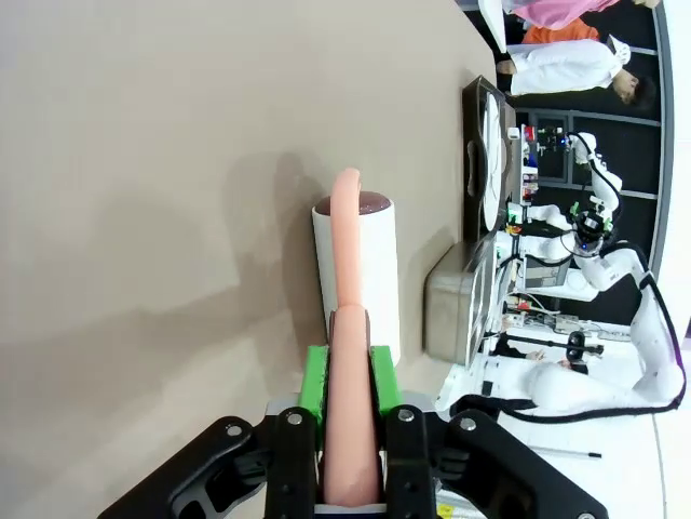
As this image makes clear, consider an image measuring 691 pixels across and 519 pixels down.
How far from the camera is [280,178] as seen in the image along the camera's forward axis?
0.191m

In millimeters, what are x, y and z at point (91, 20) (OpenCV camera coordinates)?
(-82, -80, 90)

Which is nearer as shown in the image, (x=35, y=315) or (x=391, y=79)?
(x=35, y=315)

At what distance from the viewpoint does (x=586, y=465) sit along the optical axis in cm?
242.0

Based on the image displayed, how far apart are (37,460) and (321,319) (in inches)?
7.05

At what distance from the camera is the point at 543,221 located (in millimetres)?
2389

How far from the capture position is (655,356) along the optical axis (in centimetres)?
75.4

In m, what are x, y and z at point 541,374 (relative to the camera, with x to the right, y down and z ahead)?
(0.480, 0.263, 0.846)

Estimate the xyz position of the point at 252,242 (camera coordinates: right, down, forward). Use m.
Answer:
(-0.043, -0.011, 0.178)

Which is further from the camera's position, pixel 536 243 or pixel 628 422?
pixel 628 422

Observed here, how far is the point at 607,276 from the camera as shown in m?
0.949

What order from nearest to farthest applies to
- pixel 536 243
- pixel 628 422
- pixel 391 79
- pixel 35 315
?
pixel 35 315 → pixel 391 79 → pixel 536 243 → pixel 628 422

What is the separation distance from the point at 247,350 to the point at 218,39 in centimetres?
14.3

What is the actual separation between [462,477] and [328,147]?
189 millimetres

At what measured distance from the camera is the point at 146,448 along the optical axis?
13.0 centimetres

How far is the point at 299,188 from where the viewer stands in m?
0.208

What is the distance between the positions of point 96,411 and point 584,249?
1132mm

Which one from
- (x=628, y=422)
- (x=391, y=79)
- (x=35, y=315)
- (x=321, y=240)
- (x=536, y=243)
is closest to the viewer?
(x=35, y=315)

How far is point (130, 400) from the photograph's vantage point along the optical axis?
124 mm

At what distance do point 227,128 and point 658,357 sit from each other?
3.510ft

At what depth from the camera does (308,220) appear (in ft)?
0.716

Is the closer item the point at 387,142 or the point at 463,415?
the point at 463,415

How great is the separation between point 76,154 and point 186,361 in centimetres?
9.2
